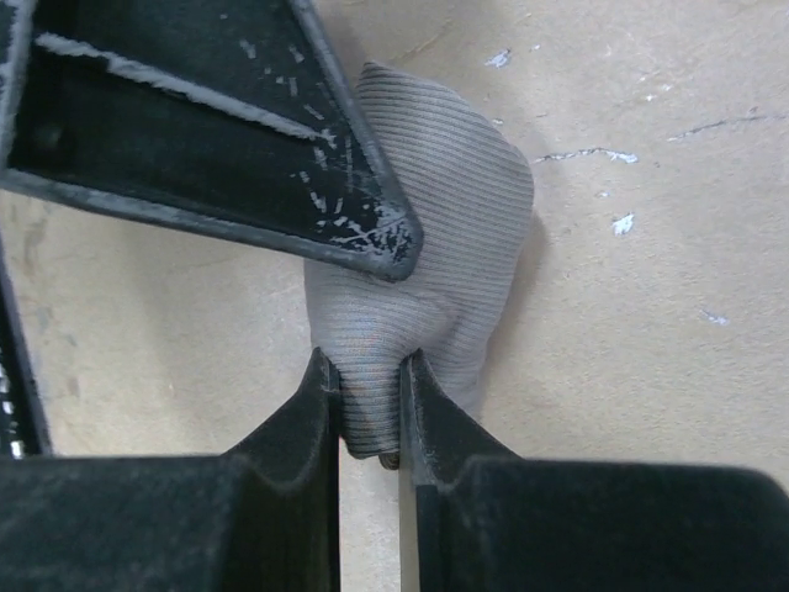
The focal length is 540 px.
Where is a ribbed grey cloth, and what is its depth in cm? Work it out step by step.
Location: (465, 175)
Edges: (358, 456), (458, 95)
Apparent size = √((458 - 358)² + (456 - 95)²) = 375 px
Real size ≈ 9.3 cm
Depth = focal length · real size / apparent size = 540 · 9.3 / 375 = 13.4 cm
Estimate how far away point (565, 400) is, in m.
0.160
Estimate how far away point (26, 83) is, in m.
0.081
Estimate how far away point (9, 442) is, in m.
0.221
